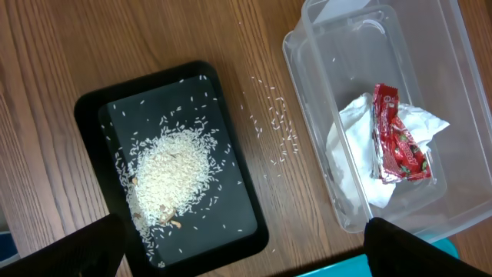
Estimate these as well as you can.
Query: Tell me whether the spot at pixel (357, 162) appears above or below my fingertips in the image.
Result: In the image, the spot at pixel (357, 162) is above the fingertips.
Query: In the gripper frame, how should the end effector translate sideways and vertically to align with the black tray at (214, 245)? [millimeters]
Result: Move the gripper 49 millimeters to the left and 231 millimeters down.
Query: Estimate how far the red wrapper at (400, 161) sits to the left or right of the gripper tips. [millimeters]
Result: About 207 millimeters to the right, I think.
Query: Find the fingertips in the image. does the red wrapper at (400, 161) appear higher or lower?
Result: The red wrapper at (400, 161) is higher in the image.
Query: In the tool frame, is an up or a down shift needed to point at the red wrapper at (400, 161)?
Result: Move down.
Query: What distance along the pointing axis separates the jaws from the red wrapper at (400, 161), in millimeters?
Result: Something like 216 millimeters.
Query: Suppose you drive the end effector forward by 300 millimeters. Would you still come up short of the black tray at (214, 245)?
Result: no
